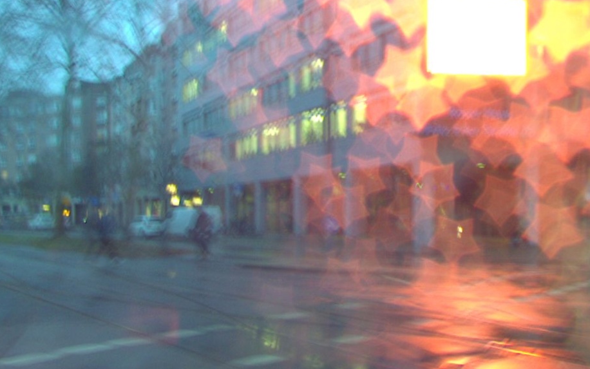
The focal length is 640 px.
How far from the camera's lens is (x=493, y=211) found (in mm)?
37113

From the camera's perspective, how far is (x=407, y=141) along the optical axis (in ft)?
103

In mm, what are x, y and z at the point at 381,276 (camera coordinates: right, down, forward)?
(2051, 2131, 15473)

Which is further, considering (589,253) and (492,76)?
(492,76)

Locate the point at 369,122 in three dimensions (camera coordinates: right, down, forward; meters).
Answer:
(3.87, -3.14, 34.39)

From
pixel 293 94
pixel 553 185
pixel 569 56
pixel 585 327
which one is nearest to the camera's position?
pixel 585 327

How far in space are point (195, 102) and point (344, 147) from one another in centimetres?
2615

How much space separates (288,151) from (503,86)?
15.4m

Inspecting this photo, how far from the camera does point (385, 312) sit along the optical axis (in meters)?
9.76

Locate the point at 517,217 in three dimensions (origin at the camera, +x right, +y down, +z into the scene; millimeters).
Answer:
(10394, 1525, 31038)

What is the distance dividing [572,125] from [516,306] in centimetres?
2221

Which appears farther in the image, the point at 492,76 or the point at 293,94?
the point at 293,94

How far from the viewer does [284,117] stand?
43.1 meters

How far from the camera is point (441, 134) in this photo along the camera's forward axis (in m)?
29.4

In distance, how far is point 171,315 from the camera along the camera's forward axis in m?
9.31

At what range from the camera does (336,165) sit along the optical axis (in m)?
36.9

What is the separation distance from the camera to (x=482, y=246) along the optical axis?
29.8 m

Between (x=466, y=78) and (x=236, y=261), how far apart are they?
1634 centimetres

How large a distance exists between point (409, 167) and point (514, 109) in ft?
20.5

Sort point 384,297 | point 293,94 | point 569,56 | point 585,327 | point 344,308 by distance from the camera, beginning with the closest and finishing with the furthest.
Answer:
point 585,327 < point 344,308 < point 384,297 < point 569,56 < point 293,94

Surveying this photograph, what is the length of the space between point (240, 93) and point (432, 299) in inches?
1558

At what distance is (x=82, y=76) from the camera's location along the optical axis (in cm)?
2865

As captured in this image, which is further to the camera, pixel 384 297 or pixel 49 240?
pixel 49 240
